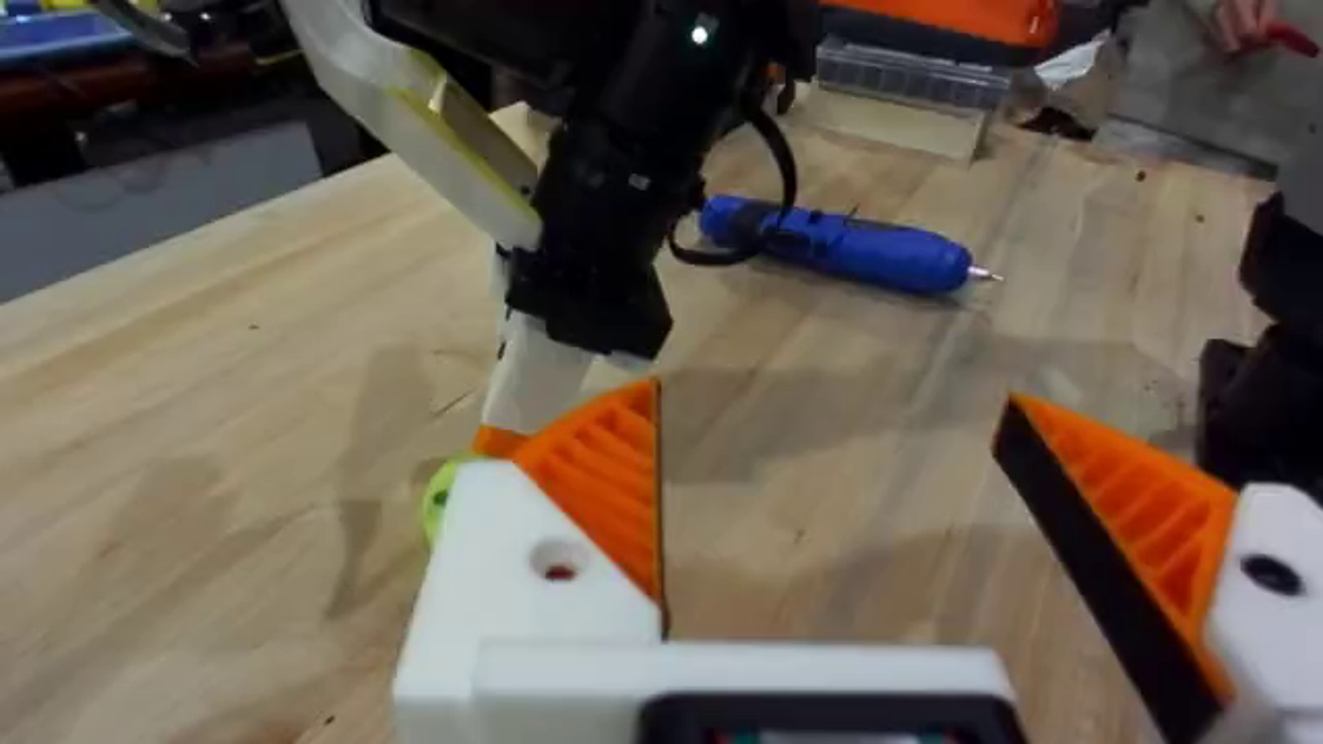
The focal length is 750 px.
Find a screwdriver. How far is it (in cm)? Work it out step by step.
Location: (894, 257)
Edges: (702, 218), (1000, 277)
Size in pixels = sqrt((1000 - 702)**2 + (277 - 218)**2) = 304 px
Real size ~ 23.6 cm
Distance from the camera = focal length * real size / size in pixels = 750 * 23.6 / 304 = 58.2 cm
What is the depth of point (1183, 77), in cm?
81.1
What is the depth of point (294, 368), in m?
0.467
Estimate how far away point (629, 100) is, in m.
0.253
